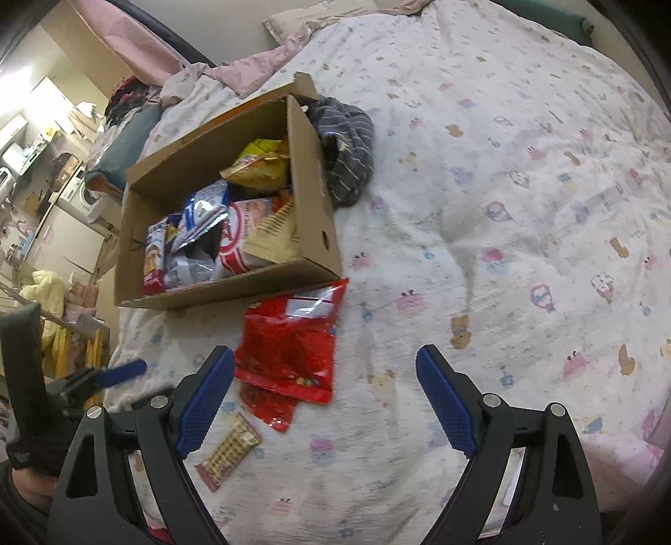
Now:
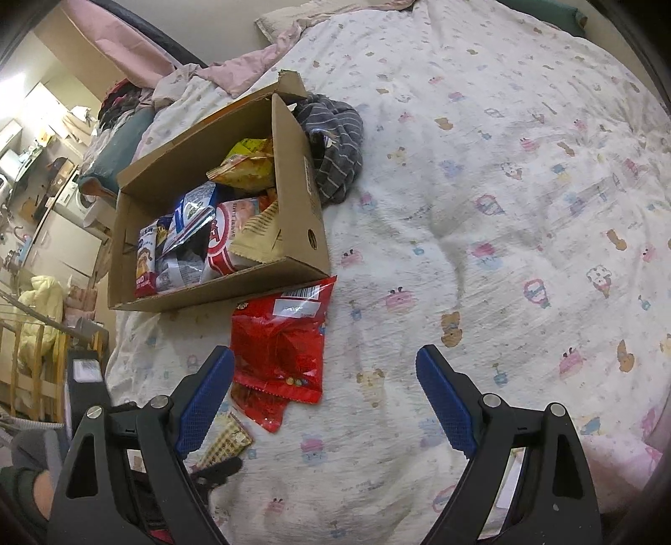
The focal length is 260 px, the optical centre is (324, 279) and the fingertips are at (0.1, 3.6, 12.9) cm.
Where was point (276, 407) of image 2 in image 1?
[285, 407]
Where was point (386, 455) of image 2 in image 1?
[396, 454]
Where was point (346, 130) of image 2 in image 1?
[358, 134]
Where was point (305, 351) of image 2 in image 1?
[316, 352]
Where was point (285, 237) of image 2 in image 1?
[301, 237]
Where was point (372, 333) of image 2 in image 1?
[383, 335]
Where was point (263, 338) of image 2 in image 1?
[274, 338]
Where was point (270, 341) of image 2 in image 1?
[281, 341]
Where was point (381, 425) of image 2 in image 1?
[391, 425]
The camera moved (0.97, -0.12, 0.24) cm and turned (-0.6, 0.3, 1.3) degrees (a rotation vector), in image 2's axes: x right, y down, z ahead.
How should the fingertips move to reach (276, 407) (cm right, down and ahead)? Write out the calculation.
Match in image 1: (285, 407)
Lens distortion: too large to triangulate
Estimated depth ~ 21.0 cm
Right of the camera ~ -4.3 cm
Down from the camera ~ 11.5 cm
Offset = (right, down, depth) - fingertips = (-4.3, 11.5, 21.0) - (0.1, 3.6, 12.9) = (-4.4, 7.9, 8.1) cm
If I closed now, would that point be between the fingertips? no
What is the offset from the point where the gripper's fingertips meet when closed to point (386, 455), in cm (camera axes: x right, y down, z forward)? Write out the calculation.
Match in image 1: (396, 454)
Lens distortion: too large to triangulate
Estimated depth ~ 14.9 cm
Right of the camera ~ 4.4 cm
Down from the camera ~ 12.4 cm
Offset = (right, down, depth) - fingertips = (4.4, 12.4, 14.9) - (0.1, 3.6, 12.9) = (4.3, 8.8, 2.0) cm
If I closed now, would that point be between the fingertips? no
